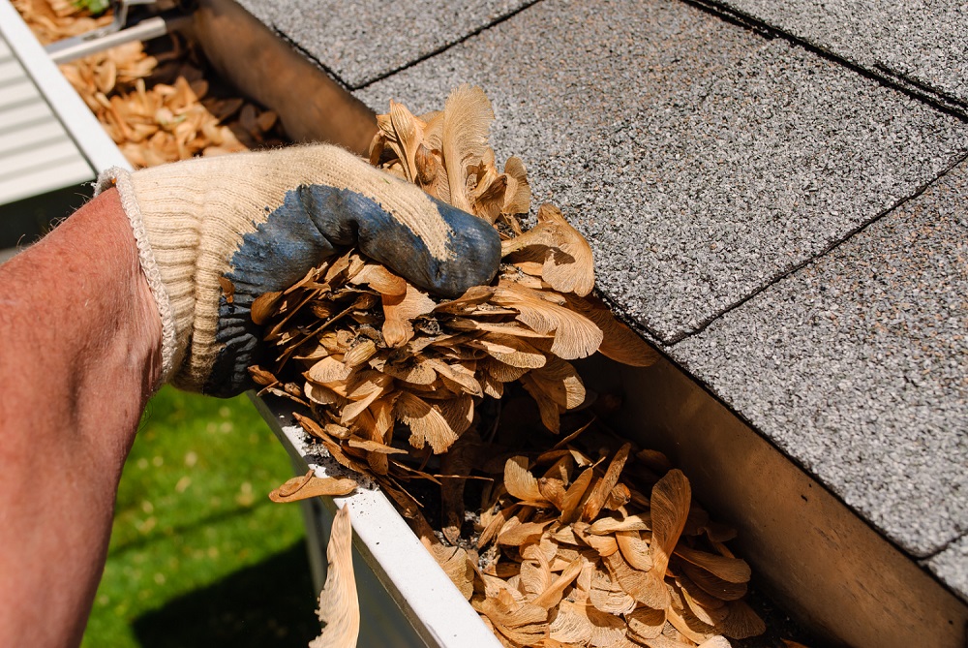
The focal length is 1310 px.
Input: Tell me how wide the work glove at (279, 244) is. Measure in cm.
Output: 10.4 centimetres
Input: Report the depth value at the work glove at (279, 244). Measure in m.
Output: 0.582 metres
